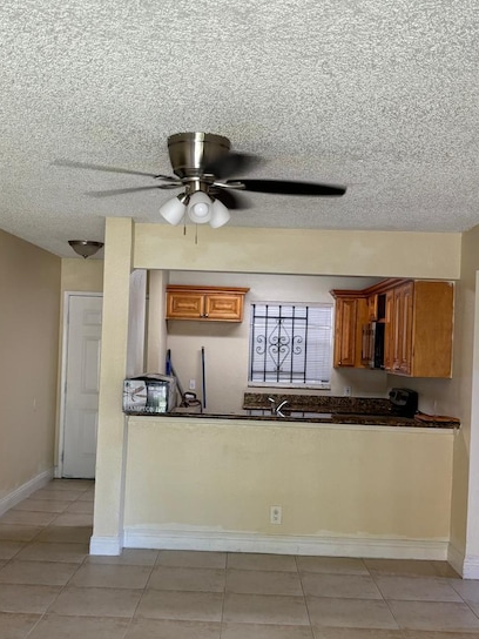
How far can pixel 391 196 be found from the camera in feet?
12.8

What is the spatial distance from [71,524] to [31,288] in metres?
2.21

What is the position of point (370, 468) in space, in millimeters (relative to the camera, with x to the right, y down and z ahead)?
(972, 1105, 4873)

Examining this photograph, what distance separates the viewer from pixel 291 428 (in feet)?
16.1

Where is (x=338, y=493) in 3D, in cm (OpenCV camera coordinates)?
(74, 130, 488)

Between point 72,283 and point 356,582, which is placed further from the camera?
point 72,283

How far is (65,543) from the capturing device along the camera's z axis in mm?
4933

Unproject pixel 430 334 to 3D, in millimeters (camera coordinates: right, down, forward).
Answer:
(1415, 113, 4930)

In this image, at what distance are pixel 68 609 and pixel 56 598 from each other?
191 mm

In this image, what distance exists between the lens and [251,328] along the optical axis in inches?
313

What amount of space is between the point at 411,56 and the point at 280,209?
86.4 inches

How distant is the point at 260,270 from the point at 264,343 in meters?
3.06

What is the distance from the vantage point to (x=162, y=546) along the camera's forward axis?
4.86 m

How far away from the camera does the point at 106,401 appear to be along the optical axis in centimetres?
478

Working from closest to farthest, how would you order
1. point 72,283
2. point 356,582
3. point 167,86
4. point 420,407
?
1. point 167,86
2. point 356,582
3. point 420,407
4. point 72,283

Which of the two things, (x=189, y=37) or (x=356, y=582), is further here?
(x=356, y=582)

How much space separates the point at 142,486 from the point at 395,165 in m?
2.96

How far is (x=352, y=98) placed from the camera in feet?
8.13

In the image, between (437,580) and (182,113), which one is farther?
(437,580)

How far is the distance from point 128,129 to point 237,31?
1018 millimetres

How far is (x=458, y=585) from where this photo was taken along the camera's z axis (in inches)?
169

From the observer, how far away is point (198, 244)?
4.95m

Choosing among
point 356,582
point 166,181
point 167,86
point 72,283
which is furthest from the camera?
point 72,283
